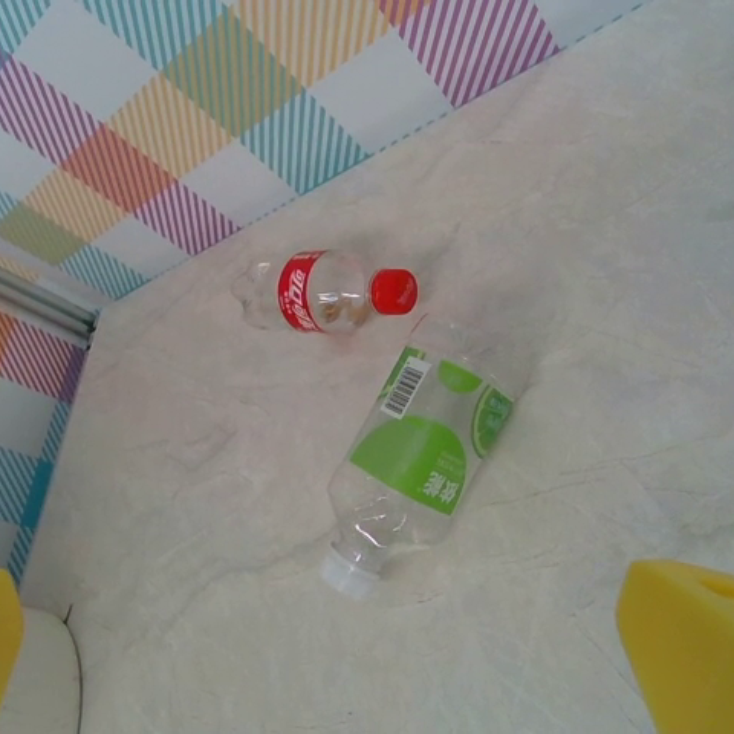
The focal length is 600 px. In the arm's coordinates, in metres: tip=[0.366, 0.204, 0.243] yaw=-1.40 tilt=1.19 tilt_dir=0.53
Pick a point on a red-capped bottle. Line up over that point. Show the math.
Red-capped bottle: pixel (329, 291)
Where the gripper would land: (692, 701)
Gap right in the picture ~ -0.132 m
Gap up in the picture ~ 0.254 m
Picture right, in the arm's axes = (cos(yaw), sin(yaw)) = (cos(-1.40), sin(-1.40)) = (0.170, -0.985)
Picture up, in the arm's axes = (-sin(yaw), cos(yaw)) = (0.985, 0.170)
Move = gap right * picture right + gap up * picture up = -0.132 * (0.170, -0.985) + 0.254 * (0.985, 0.170) = (0.228, 0.173) m
Target = tip + move = (0.366, 0.204) + (0.228, 0.173) = (0.594, 0.377) m
Length of the move = sqrt(0.228**2 + 0.173**2) = 0.286 m
Lined up before the move (within 0.02 m)? 0.286 >= 0.02, so no
